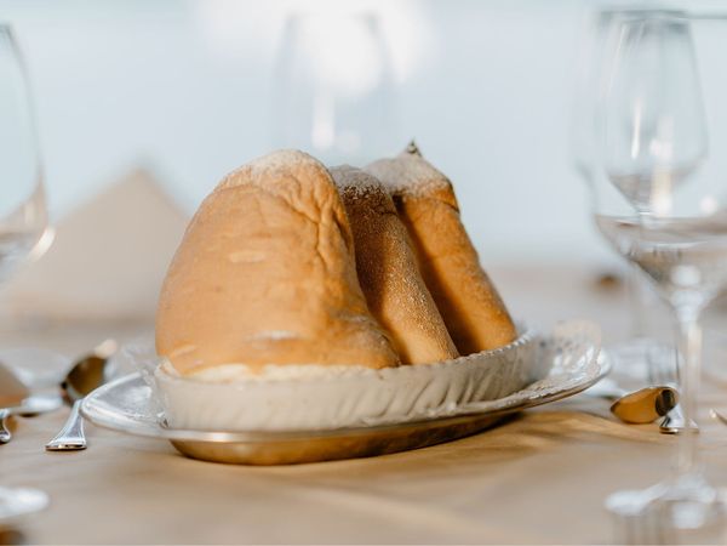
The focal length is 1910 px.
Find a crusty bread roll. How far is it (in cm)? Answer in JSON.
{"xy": [268, 277], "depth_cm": 90.7}
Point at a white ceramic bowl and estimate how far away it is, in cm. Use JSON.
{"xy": [344, 391], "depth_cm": 89.3}
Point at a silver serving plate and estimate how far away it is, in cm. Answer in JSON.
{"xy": [358, 441], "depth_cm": 91.0}
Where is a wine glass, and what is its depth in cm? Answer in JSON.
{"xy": [664, 226], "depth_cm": 84.3}
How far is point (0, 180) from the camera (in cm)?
103.4
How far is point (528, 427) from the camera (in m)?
0.99
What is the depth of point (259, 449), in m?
0.91
